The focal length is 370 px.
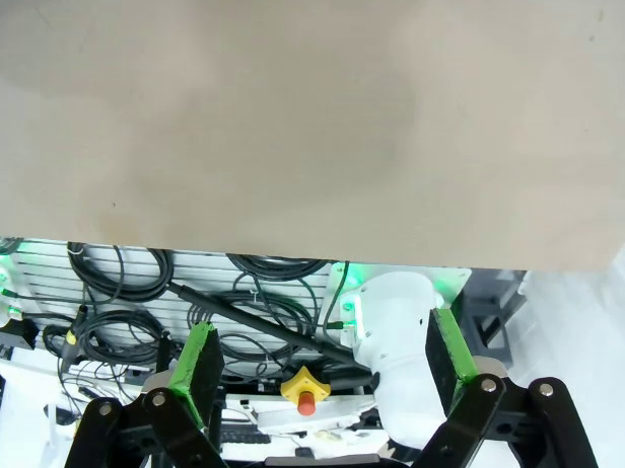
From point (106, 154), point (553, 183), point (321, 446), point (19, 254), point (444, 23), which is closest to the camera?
point (444, 23)

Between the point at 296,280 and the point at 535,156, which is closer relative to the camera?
the point at 535,156

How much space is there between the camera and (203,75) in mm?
227

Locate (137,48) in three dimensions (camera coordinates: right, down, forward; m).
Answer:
(-0.118, -0.126, 0.207)

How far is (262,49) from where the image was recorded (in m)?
0.217

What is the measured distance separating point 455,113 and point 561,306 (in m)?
1.607

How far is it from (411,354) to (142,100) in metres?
0.441

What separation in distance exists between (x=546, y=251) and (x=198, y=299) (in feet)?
1.651

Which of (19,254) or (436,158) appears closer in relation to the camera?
(436,158)

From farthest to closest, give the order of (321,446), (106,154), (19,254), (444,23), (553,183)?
(321,446) → (19,254) → (553,183) → (106,154) → (444,23)

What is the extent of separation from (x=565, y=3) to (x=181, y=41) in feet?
0.906

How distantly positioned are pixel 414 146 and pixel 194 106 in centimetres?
16.6

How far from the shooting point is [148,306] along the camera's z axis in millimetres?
622

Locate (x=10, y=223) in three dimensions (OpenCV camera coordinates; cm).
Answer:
(-32.1, -1.3, 29.7)

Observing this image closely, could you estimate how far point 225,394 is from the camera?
0.764 m

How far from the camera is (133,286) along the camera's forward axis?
1.884 feet

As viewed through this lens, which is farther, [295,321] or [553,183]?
[295,321]

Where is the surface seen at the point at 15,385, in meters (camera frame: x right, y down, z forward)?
(-0.882, 0.443, 0.762)

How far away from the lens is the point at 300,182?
0.290 m

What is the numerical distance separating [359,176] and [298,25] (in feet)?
0.418

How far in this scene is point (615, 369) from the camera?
1.019 meters

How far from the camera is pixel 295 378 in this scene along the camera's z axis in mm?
721

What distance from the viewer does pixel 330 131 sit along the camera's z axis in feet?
0.856
